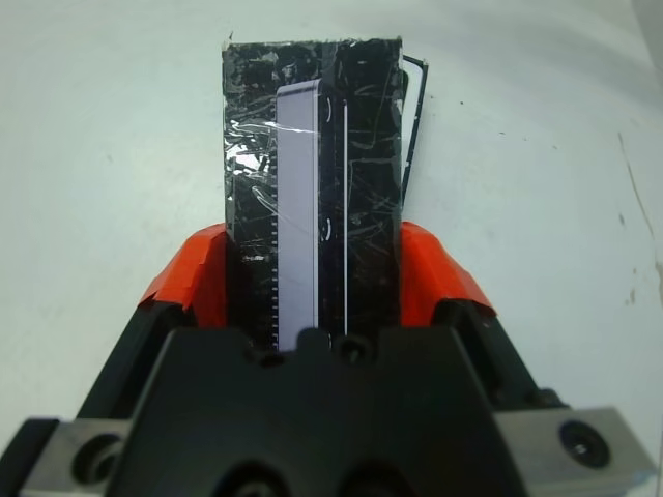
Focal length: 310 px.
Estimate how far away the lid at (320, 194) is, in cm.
10.8
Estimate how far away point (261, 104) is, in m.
0.109
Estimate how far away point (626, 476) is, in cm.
4.2
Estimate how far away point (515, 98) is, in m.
0.209
